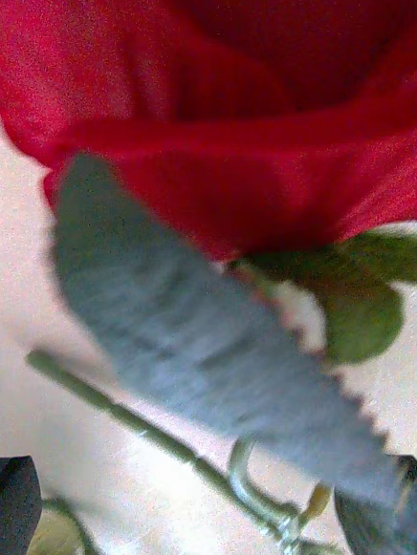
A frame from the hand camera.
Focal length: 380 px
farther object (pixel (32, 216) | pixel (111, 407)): Pixel (111, 407)
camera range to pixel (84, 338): 118 mm
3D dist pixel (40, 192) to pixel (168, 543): 149 mm
